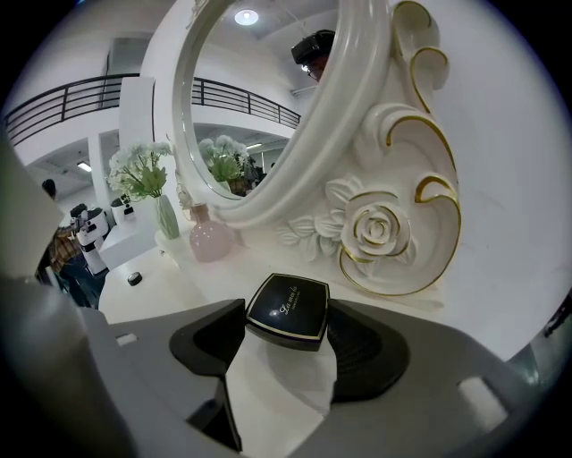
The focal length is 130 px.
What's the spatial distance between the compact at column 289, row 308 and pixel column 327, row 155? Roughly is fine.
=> About 132 mm, straight-line.
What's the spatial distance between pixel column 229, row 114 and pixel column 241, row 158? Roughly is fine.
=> About 4089 mm, straight-line.
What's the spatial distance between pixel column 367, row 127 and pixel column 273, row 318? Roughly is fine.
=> About 166 mm, straight-line.
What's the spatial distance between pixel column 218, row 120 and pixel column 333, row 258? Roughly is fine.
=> About 4362 mm, straight-line.
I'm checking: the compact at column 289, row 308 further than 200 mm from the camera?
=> nope
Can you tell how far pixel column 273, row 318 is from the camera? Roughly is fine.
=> It's 84 mm away.
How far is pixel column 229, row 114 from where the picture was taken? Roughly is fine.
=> Approximately 2904 mm.
